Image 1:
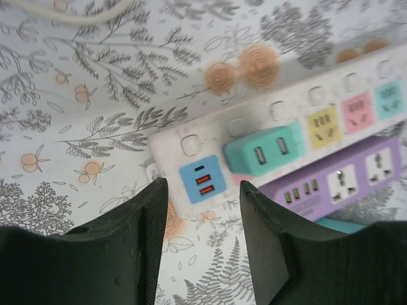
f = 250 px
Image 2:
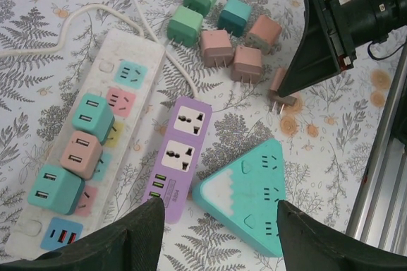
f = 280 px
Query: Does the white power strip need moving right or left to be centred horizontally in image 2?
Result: right
